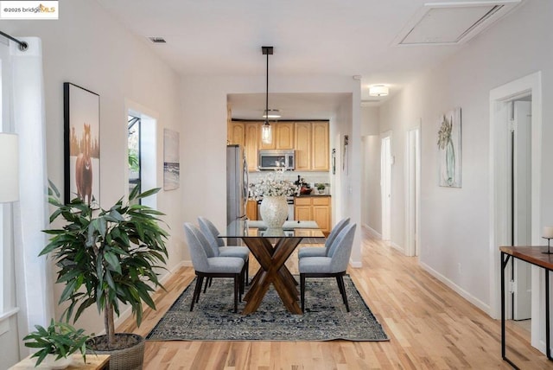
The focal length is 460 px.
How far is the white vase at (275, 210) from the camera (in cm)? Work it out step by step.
Opposite edges: (273, 195), (273, 229)
Physical span ≈ 33.8 cm
Span in the image = 229 - 195 = 34 px
Distance from the camera = focal length · physical span / span in the image = 460 · 33.8 / 34 = 457.3 cm
